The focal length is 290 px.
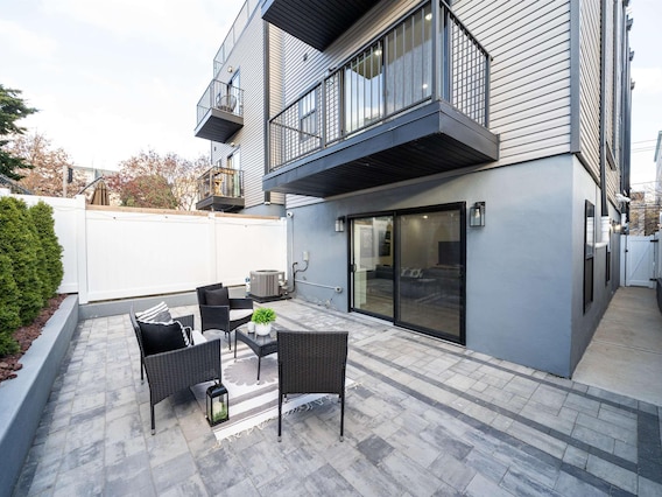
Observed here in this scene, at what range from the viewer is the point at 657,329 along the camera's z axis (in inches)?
214

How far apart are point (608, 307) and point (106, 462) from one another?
10.5 metres

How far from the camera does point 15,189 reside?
613 centimetres

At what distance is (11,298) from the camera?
9.31 feet

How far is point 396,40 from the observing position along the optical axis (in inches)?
198

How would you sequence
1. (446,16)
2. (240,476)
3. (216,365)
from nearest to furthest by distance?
(240,476) < (216,365) < (446,16)

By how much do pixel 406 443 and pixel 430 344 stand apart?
2.44 m

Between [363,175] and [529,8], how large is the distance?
304 cm

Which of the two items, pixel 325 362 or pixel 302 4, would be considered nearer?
pixel 325 362

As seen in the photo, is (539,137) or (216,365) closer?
(216,365)

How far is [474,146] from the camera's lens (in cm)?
357

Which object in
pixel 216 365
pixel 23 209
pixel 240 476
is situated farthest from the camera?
pixel 23 209

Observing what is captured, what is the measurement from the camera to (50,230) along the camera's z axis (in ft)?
18.1

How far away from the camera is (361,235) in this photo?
639 centimetres

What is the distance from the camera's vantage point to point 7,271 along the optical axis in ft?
9.49

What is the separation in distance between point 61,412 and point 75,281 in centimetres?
443

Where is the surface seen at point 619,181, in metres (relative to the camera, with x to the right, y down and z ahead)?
(9.62, -2.23, 9.43)

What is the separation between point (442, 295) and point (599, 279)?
374 centimetres

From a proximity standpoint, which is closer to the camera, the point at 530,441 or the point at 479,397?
the point at 530,441

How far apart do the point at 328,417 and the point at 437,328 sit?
2.82 metres

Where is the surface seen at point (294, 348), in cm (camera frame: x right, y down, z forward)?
(-30, 83, 241)

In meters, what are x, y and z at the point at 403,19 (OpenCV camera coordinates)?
(0.87, -2.71, 3.39)

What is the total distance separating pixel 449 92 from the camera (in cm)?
335
